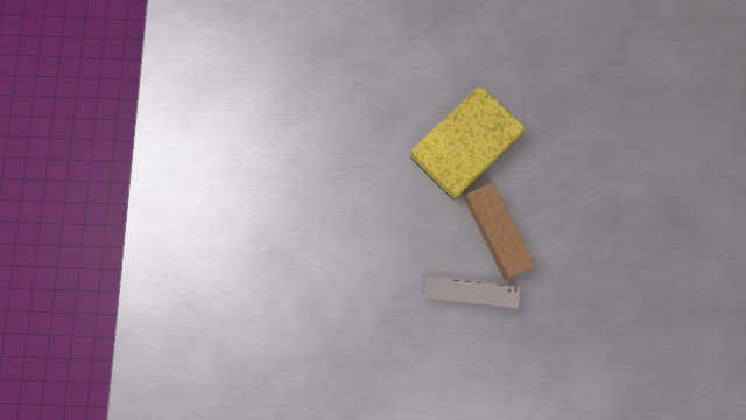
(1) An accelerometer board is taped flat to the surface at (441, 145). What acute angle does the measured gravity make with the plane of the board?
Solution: 90°
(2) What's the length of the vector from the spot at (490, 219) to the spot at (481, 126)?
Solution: 3.4 inches
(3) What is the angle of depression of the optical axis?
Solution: 80°
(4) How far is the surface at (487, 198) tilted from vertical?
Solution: 90°
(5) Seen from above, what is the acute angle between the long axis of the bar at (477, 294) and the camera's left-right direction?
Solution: 6°
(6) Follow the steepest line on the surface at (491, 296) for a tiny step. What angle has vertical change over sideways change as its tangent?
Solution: 0°
